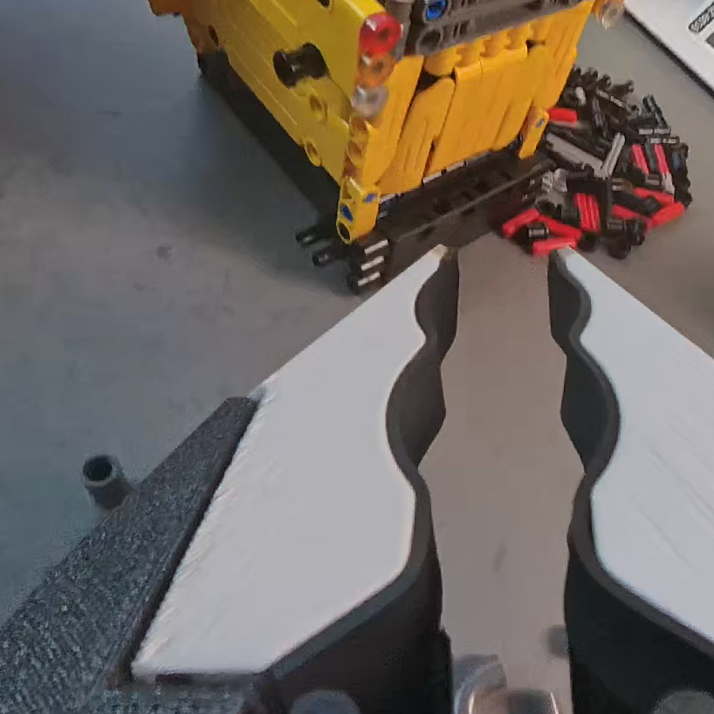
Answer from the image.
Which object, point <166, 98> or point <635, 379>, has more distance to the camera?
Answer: point <166, 98>
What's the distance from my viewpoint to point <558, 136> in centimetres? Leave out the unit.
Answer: 25.1
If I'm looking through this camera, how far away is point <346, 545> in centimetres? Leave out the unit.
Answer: 7.7
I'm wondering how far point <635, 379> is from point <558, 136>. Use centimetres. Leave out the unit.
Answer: 18.6
